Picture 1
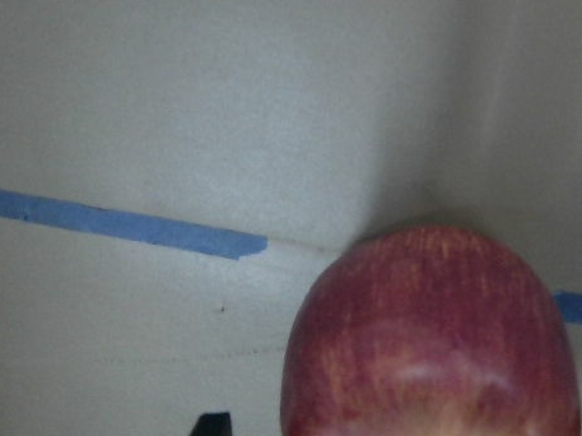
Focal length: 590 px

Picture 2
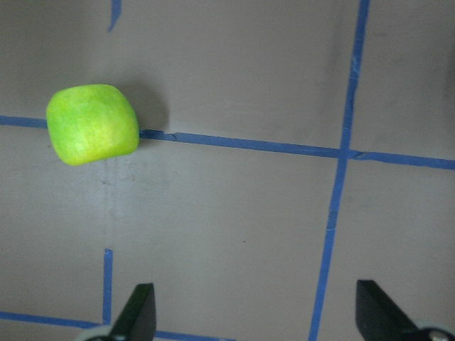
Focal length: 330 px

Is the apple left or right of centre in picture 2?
left
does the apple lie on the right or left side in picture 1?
right
